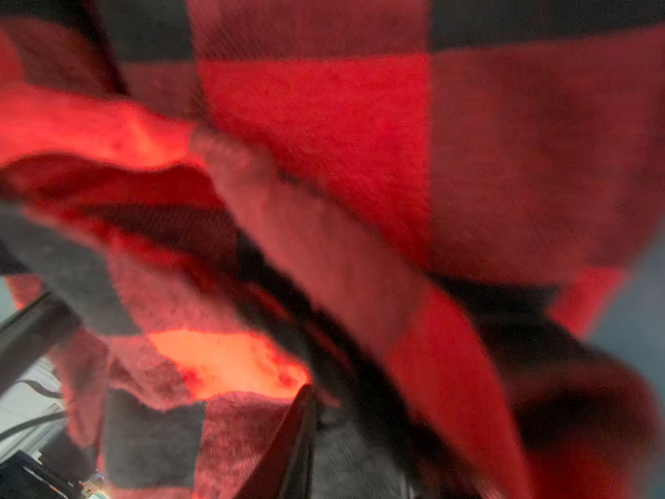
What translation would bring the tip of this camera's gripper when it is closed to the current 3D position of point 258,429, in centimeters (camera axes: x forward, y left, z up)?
(0.7, 3.0, -1.2)

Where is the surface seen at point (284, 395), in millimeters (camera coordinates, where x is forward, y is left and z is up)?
(96, 16, -46)

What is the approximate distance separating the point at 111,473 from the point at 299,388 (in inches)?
3.49

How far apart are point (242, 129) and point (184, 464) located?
11.8cm

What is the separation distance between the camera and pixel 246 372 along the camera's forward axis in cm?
9.5

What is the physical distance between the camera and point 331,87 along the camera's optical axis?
6.4 cm

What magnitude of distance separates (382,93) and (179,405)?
0.390 ft

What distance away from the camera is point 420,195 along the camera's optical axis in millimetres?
72

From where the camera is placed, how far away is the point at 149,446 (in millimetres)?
113

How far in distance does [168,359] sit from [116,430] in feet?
0.140

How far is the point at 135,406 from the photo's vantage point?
111mm

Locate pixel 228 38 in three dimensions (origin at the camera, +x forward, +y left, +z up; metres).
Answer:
(0.064, 0.024, 0.045)

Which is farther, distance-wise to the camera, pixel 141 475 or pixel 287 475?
pixel 141 475

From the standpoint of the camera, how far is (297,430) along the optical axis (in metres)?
0.078

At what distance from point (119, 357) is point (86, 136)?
0.067 metres

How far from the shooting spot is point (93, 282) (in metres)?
0.085

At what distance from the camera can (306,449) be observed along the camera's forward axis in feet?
0.255

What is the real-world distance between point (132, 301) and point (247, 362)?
1.53 inches

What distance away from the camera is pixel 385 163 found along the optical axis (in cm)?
6.9

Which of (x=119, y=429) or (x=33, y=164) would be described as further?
(x=119, y=429)

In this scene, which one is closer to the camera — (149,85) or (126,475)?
(149,85)

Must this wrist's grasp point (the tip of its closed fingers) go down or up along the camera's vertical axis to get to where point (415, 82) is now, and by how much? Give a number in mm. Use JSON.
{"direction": "up", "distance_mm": 83}

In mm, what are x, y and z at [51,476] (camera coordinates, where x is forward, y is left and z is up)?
(313, 291, -220)

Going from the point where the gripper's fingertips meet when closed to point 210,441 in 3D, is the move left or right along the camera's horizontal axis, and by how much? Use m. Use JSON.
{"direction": "left", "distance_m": 0.049}

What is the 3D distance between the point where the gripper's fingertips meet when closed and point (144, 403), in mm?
76
